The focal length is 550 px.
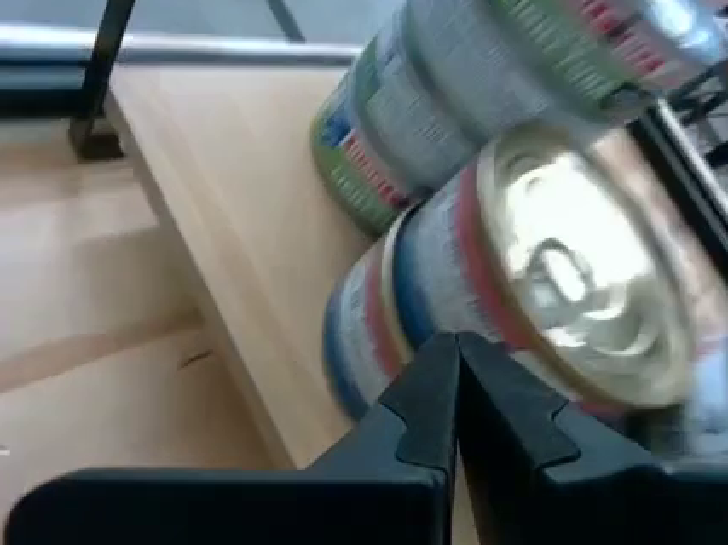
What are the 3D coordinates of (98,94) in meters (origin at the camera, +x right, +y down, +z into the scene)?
(-0.091, -0.061, 0.195)

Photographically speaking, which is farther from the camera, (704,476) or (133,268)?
(133,268)

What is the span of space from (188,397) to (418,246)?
10.5cm

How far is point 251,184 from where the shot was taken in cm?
20.2

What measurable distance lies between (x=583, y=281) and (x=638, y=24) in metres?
0.070

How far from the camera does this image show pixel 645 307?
167 mm

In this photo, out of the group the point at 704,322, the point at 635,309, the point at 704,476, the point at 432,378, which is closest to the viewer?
the point at 704,476

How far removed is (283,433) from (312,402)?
0.014m

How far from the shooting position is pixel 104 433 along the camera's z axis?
184 millimetres

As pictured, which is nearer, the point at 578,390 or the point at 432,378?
the point at 432,378

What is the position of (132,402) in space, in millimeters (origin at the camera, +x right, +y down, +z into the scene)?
(-78, 44, 193)

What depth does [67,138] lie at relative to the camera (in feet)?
0.729

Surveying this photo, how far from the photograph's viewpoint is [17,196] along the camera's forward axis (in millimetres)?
203

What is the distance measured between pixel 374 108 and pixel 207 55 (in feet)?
0.383

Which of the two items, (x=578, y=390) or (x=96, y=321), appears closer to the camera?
(x=578, y=390)

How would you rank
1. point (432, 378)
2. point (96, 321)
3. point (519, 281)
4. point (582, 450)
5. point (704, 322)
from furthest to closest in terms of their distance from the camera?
point (704, 322) → point (96, 321) → point (519, 281) → point (432, 378) → point (582, 450)

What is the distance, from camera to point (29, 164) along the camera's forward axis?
0.210 meters

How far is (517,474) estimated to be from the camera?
2.56 inches

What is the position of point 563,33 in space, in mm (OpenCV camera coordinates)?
(53, -64, 141)

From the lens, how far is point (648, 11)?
5.21 inches

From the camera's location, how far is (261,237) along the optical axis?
0.195m

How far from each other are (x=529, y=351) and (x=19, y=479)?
0.150m

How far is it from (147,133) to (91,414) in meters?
0.094
